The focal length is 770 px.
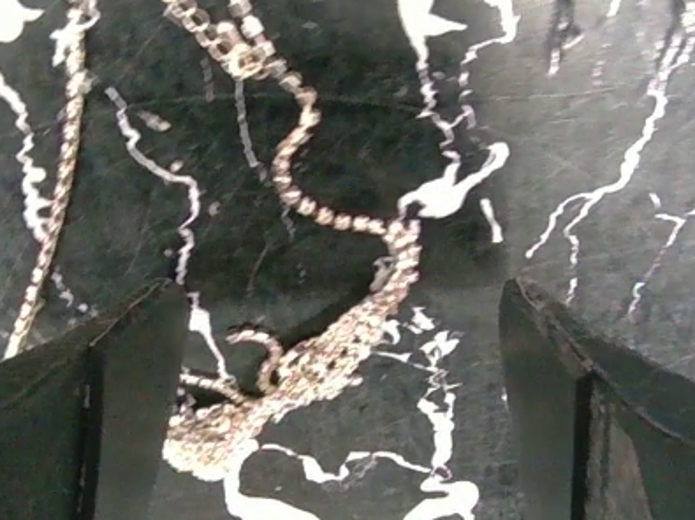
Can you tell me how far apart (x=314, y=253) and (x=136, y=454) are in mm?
50

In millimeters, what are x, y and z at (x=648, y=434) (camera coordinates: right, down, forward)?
(29, 17, 73)

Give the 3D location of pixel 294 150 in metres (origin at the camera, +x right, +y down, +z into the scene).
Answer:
(-0.009, -0.020, 0.136)

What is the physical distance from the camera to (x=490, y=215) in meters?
0.148

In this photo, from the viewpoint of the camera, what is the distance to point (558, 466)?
105mm

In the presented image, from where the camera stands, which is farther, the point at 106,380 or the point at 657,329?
the point at 657,329

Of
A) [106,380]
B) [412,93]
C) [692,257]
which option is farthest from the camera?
[692,257]

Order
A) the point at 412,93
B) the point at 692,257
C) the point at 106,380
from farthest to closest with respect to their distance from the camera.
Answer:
the point at 692,257 > the point at 412,93 > the point at 106,380

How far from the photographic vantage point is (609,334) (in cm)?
17.2

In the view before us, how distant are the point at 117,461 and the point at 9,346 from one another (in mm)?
61

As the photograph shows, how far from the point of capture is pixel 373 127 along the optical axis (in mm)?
134

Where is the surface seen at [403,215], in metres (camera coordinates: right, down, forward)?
(0.011, -0.009, 0.147)

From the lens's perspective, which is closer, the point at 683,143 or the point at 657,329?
the point at 683,143

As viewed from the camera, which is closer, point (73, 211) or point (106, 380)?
point (106, 380)

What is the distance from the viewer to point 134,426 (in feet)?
0.393

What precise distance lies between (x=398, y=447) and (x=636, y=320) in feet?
0.212

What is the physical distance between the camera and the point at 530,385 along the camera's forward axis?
122mm

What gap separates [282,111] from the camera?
131 mm

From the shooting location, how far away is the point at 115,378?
0.111 meters

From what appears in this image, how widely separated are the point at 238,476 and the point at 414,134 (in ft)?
0.336

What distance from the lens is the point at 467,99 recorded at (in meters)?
0.132
